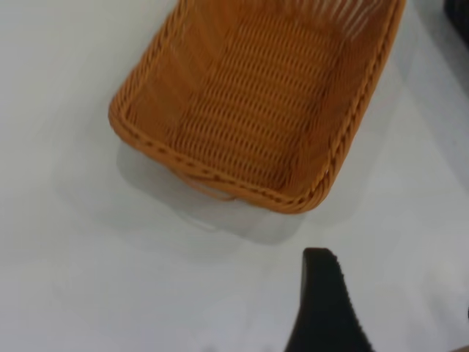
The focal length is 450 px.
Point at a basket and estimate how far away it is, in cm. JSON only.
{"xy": [246, 95], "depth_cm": 48.3}
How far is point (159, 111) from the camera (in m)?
0.43
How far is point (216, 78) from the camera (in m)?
0.49
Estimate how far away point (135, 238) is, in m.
0.43
